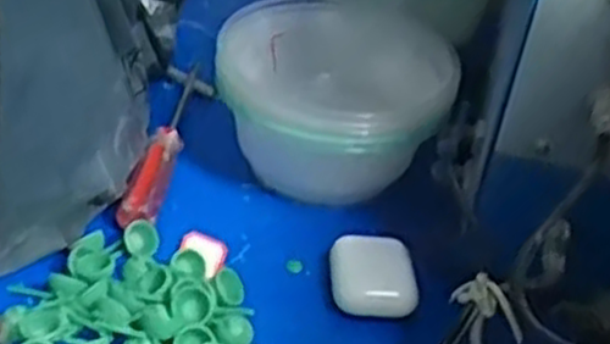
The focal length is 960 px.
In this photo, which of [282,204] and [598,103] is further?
[282,204]

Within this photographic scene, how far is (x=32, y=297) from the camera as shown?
0.469 meters

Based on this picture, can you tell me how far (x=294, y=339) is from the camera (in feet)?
1.531

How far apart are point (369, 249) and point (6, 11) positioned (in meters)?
0.222

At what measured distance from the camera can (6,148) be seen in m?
0.415

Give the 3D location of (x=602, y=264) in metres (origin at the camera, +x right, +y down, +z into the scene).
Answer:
(0.144, 0.045, 0.473)

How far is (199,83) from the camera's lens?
64.0 cm

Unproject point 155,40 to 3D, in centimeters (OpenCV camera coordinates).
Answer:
(-9.6, -8.4, 61.7)

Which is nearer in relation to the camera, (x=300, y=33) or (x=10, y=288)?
(x=10, y=288)

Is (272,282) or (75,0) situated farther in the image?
(272,282)

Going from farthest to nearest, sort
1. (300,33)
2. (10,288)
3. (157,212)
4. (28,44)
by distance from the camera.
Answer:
(300,33)
(157,212)
(10,288)
(28,44)

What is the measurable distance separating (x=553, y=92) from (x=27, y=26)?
0.238m

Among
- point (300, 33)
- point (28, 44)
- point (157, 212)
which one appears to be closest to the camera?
point (28, 44)

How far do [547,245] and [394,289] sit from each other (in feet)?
0.259

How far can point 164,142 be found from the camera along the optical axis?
1.859 feet

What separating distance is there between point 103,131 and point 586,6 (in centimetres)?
24.0

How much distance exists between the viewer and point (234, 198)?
56.2cm

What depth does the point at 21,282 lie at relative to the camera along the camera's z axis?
0.476 m

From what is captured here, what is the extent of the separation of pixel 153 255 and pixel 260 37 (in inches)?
6.48

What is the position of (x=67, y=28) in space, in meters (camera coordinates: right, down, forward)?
(-0.108, -0.065, 0.437)

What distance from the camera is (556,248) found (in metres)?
0.467

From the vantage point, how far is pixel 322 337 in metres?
0.475

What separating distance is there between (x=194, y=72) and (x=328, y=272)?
21.1 cm
